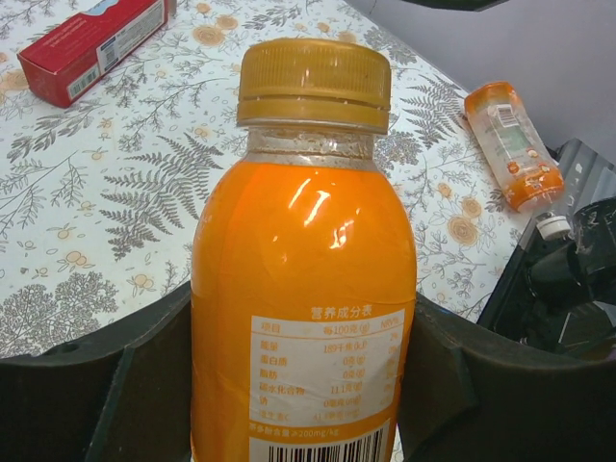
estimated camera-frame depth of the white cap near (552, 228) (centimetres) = 43.8
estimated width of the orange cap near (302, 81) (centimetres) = 1.7
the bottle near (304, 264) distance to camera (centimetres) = 7.9
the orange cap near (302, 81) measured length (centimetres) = 3.6
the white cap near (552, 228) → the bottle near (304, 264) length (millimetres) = 465
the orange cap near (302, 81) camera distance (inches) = 3.2
